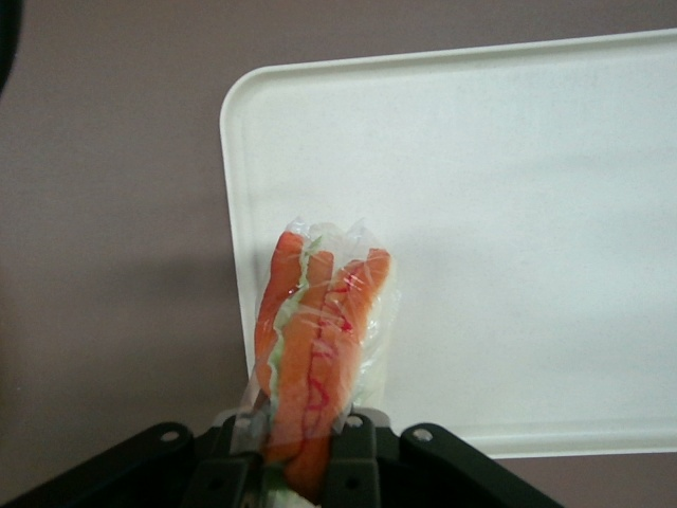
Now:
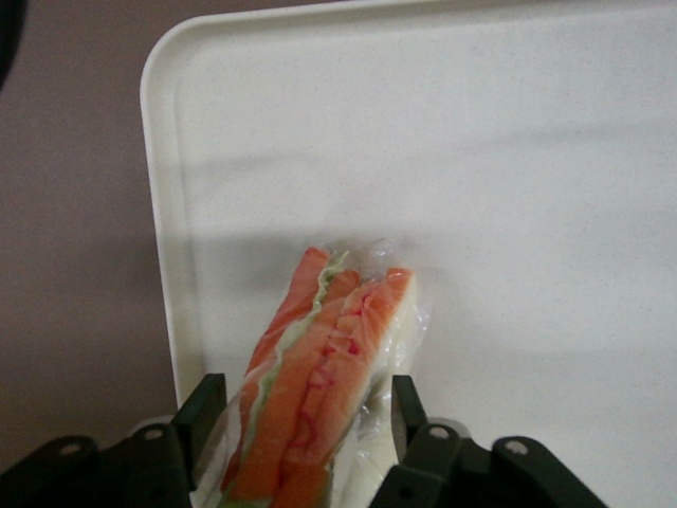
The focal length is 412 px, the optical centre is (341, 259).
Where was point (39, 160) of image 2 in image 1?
[136, 172]
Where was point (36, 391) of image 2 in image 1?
[129, 353]
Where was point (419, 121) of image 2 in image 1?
[422, 138]
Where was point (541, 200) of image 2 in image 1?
[508, 191]
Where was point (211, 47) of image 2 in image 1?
[270, 87]
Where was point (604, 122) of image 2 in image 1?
[548, 136]
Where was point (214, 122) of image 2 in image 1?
[273, 141]
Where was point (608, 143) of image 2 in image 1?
[552, 151]
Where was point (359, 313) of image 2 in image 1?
moved
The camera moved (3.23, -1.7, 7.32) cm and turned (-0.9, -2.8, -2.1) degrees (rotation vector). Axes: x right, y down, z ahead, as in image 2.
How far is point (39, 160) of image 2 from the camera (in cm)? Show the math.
In image 1: (136, 172)
Lens distortion: small
Corrected for the turn = (136, 172) rotated by (0.9, 2.8, 2.1) degrees = (163, 160)
Disparity in x = 163 - 39 = 124 px
Pixels from centre = 163 - 341 = -178 px
Depth = (focal length × move right - pixels from centre × move ahead) / disparity = (412 × 3.23 - (-178) × 7.32) / 124 = (1330.76 - (-1302.96)) / 124 = 2633.72 / 124 = 21.2 cm
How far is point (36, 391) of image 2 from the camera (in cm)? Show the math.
In image 1: (129, 353)
Lens distortion: small
Corrected for the turn = (129, 353) rotated by (0.9, 2.8, 2.1) degrees = (151, 337)
Disparity in x = 151 - 36 = 115 px
Pixels from centre = 151 - 341 = -190 px
Depth = (focal length × move right - pixels from centre × move ahead) / disparity = (412 × 3.23 - (-190) × 7.32) / 115 = (1330.76 - (-1390.8)) / 115 = 2721.56 / 115 = 23.7 cm
